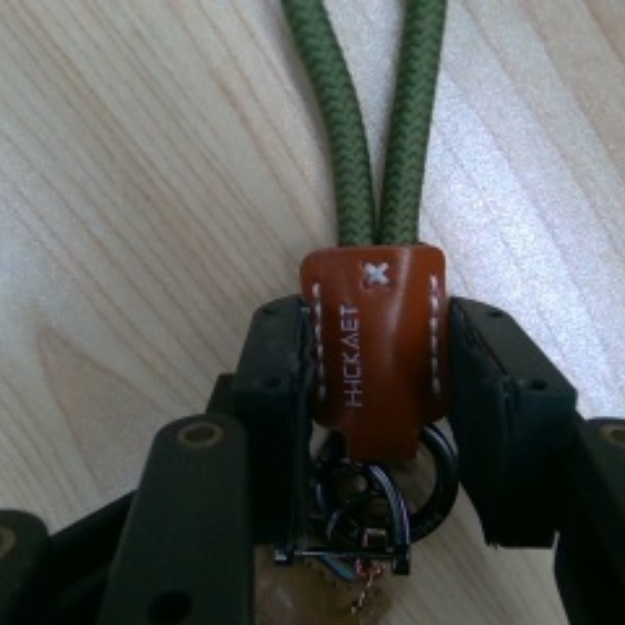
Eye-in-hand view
**Guess the length of the orange tag at pixel (x=373, y=287).**
3.2cm.

**How wide does the orange tag at pixel (x=373, y=287) measure?**
1.9cm.

